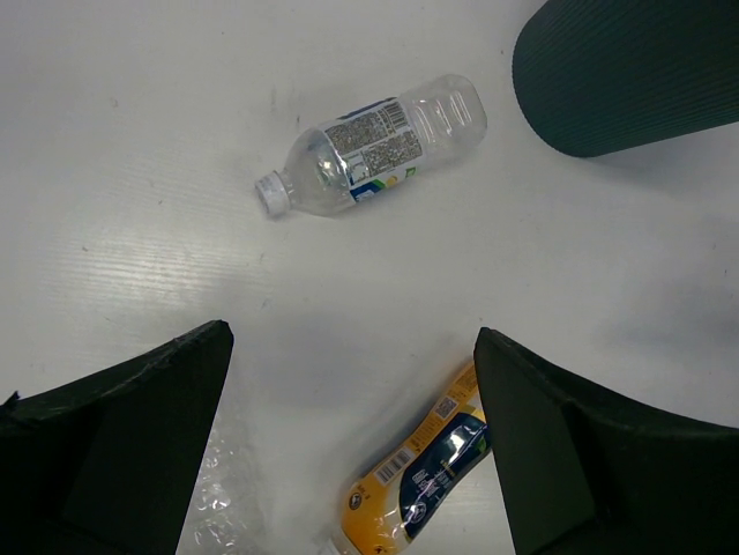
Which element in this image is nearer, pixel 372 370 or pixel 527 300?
pixel 372 370

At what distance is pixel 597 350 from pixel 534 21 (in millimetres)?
339

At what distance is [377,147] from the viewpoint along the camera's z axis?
1.121 ft

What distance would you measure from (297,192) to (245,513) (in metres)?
0.27

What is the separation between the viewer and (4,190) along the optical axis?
324 mm

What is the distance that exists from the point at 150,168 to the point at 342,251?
0.547 ft

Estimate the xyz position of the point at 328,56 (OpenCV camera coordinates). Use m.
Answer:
(-0.036, -0.198, 0.397)

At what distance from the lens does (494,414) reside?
0.414 ft

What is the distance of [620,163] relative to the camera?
1.631ft

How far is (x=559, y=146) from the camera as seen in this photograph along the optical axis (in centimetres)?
46.1

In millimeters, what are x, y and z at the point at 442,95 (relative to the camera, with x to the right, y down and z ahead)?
(59, -150, 364)

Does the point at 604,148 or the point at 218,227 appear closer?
the point at 218,227

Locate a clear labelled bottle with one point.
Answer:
(375, 146)

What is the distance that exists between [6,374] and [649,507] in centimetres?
40.0

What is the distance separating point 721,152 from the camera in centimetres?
54.5

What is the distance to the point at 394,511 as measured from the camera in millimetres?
349

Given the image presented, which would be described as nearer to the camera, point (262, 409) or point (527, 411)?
point (527, 411)

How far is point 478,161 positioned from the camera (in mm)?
441
